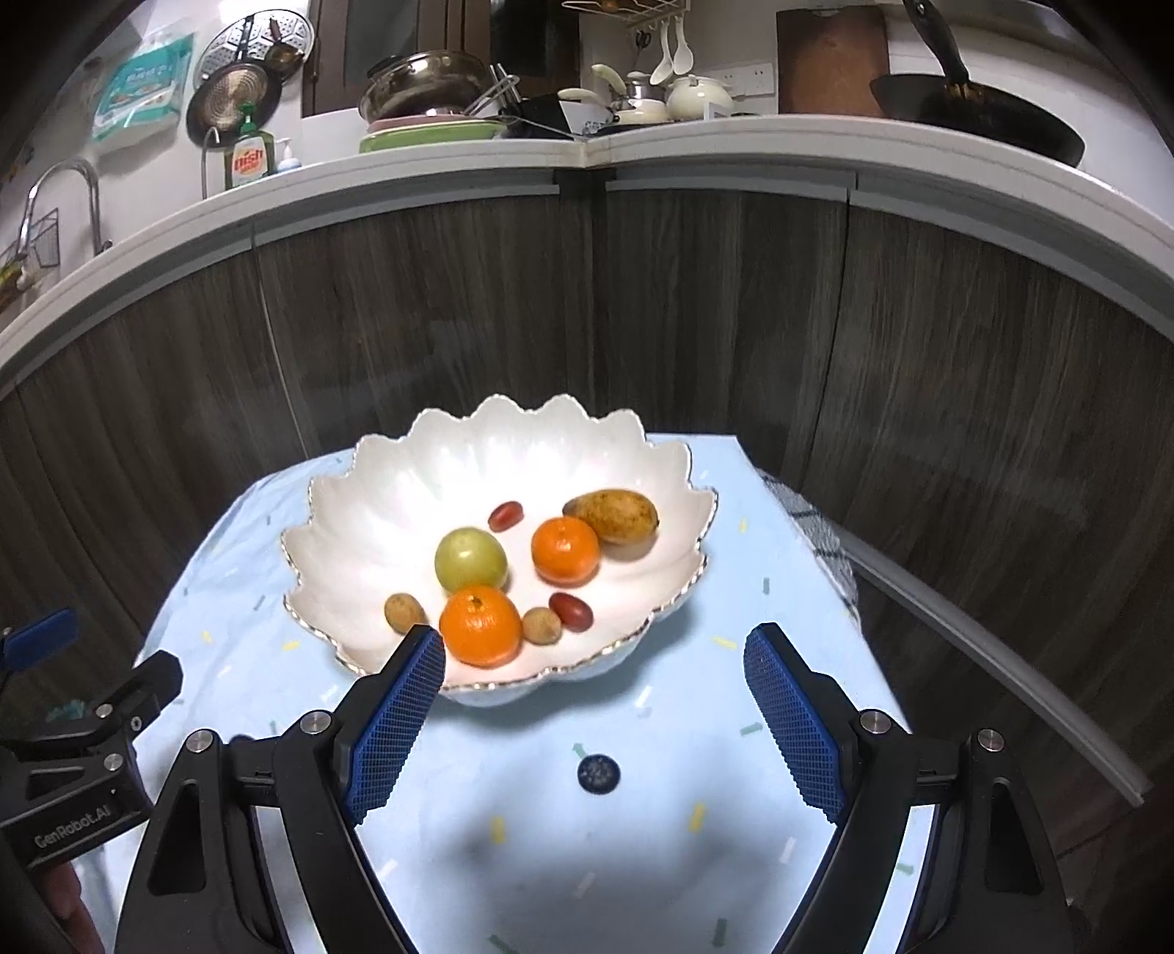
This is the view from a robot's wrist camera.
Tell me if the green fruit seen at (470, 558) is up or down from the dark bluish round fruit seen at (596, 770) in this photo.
up
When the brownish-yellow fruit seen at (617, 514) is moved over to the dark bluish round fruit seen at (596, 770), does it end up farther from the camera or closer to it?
closer
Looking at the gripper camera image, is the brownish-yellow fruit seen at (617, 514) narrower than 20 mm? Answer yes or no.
no
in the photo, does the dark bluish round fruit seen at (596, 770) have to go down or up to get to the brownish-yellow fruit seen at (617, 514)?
up
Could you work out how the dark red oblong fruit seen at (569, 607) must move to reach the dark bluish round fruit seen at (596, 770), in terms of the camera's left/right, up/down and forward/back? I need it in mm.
16 mm right, then 69 mm down, then 71 mm back
